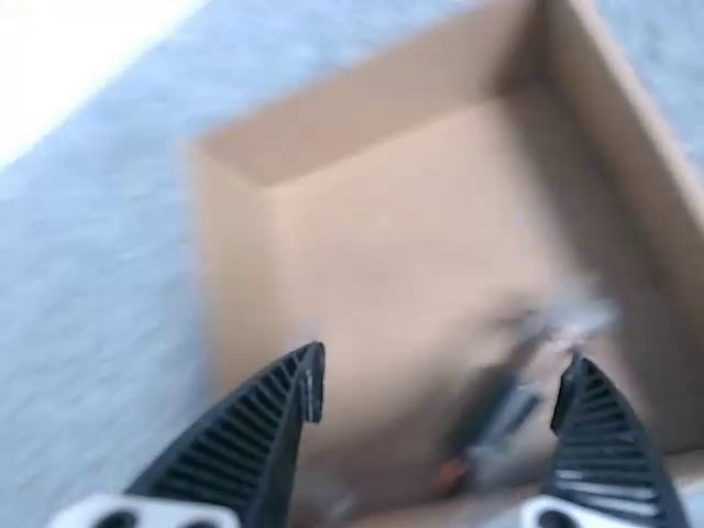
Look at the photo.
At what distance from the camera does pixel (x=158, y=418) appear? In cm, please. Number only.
22.3
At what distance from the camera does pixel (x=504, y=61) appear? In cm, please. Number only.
19.9
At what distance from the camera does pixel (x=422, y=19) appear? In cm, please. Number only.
23.9
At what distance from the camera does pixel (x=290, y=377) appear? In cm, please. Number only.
11.3
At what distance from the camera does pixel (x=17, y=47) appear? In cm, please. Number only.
28.5
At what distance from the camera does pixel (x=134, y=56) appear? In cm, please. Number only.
30.9
